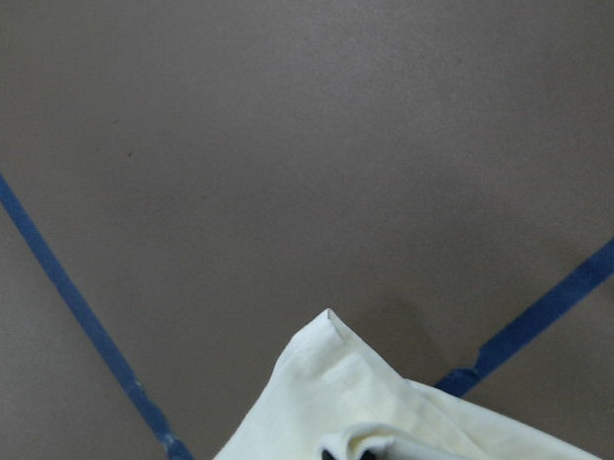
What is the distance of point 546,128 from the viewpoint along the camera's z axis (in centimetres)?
18.6

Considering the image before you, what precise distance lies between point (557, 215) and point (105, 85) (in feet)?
0.770

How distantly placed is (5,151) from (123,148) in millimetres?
82

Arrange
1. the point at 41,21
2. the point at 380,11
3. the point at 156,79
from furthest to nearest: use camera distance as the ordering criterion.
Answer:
the point at 41,21
the point at 156,79
the point at 380,11

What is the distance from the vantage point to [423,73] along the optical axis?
0.203 meters

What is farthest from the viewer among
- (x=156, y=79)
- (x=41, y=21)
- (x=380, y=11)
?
(x=41, y=21)

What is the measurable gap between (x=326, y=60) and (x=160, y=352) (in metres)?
0.164

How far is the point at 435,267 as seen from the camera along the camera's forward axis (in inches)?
7.61

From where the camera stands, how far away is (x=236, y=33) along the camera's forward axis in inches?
9.13

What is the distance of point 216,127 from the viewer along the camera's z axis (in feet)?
0.754

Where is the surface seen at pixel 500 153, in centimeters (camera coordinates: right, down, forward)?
(8.1, -3.2, 19.0)

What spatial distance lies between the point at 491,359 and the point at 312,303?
78mm

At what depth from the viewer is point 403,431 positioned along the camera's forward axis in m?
0.173

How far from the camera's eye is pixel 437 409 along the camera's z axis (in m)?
0.177

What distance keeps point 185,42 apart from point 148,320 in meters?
0.145

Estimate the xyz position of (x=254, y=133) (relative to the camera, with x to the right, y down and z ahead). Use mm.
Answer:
(-26, -47, 224)

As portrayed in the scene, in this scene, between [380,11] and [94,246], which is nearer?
[380,11]

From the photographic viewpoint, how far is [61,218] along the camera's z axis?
0.252m

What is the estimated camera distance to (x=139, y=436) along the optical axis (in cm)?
22.5

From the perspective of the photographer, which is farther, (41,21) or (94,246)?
(41,21)

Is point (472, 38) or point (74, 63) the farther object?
point (74, 63)

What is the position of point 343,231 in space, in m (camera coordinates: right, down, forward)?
(0.016, 0.001, 0.206)

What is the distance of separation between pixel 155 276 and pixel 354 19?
0.159 m
